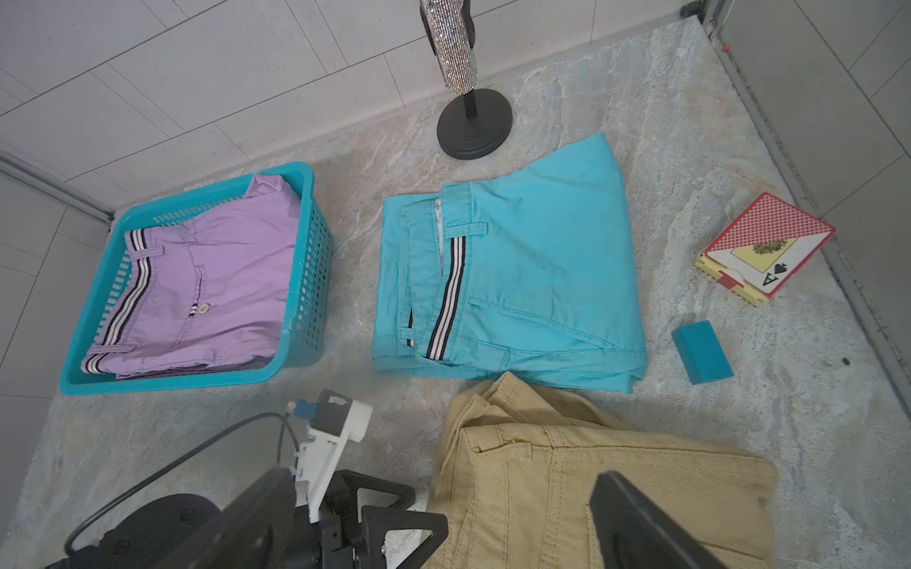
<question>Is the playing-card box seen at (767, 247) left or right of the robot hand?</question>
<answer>right</answer>
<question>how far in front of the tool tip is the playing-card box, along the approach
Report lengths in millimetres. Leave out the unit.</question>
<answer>243</answer>
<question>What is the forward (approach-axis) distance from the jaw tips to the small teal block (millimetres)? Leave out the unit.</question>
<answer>183</answer>
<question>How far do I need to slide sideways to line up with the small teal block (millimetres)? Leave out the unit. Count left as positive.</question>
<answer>-239</answer>
